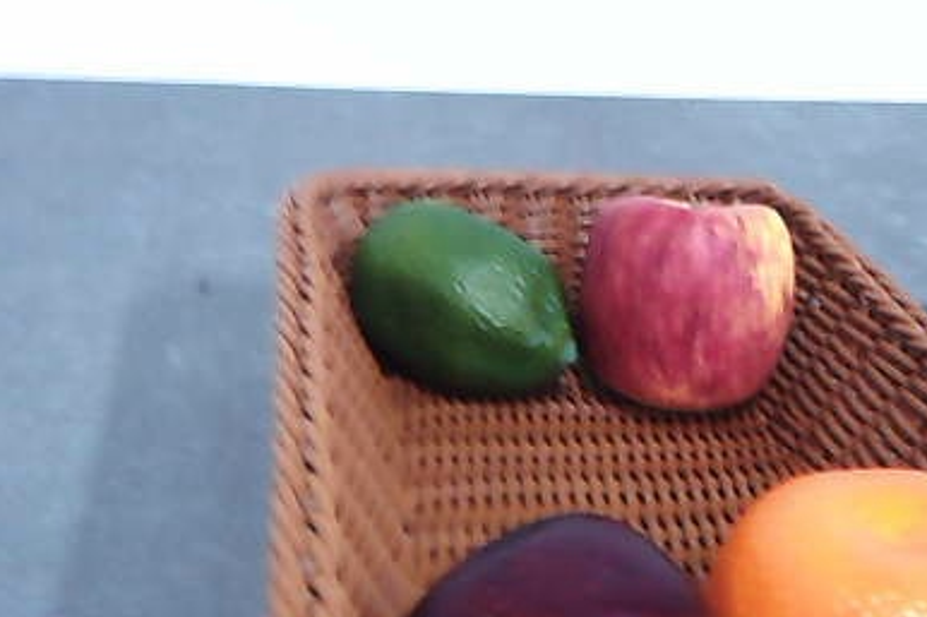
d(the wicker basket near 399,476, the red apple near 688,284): 4 inches.
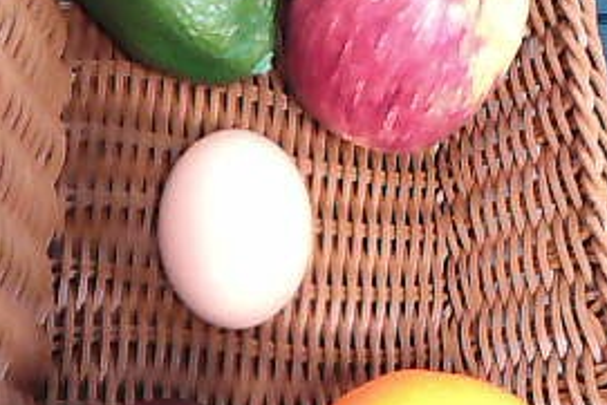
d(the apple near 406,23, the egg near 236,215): 3 inches.
